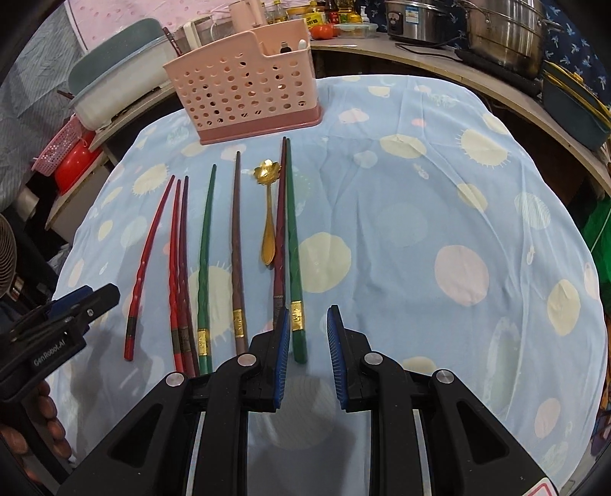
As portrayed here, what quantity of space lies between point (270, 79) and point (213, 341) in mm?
278

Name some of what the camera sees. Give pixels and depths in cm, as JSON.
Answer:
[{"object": "gold spoon", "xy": [268, 214], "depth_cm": 20.5}, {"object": "pink utensil basket", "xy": [244, 92], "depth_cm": 23.2}, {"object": "cloth-covered tabletop", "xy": [420, 229], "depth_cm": 16.9}, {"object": "dark green chopstick", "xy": [293, 244], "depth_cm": 18.2}]

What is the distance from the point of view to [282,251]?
17.9 centimetres

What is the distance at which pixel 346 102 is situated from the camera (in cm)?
29.2

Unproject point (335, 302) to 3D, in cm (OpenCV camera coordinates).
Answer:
(1.9, 3.0, 15.3)

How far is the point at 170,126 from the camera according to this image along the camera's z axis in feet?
1.188

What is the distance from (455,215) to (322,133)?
0.180 m

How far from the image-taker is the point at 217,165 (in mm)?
263

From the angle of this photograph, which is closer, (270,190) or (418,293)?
(418,293)

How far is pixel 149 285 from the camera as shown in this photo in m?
0.186

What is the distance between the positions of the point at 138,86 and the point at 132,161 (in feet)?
1.386

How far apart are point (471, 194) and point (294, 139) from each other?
20.5 centimetres

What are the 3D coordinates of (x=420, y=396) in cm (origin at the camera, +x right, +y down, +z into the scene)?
(3.8, 4.6, 6.2)

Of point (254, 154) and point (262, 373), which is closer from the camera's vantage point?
point (262, 373)

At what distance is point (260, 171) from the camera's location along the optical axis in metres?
0.227

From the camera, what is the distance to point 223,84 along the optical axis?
0.723ft

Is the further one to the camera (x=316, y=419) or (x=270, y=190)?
(x=270, y=190)

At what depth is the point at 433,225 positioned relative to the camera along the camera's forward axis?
0.168 metres
